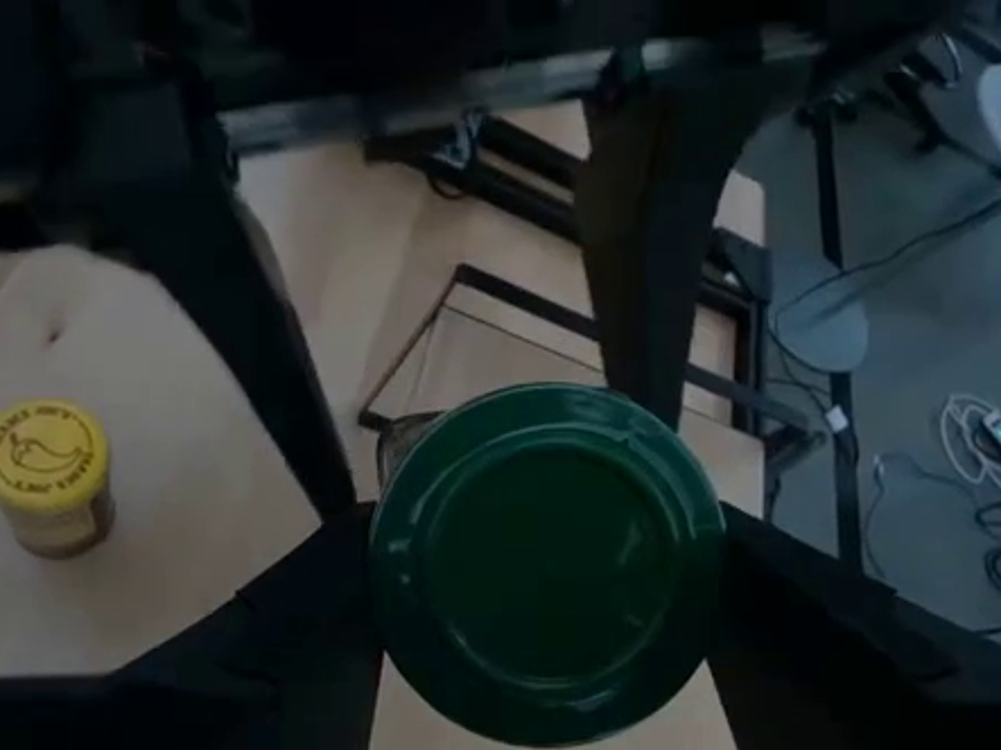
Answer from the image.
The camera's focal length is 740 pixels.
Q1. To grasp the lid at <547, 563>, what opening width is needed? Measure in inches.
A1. 1.7

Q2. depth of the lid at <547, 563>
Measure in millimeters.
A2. 88

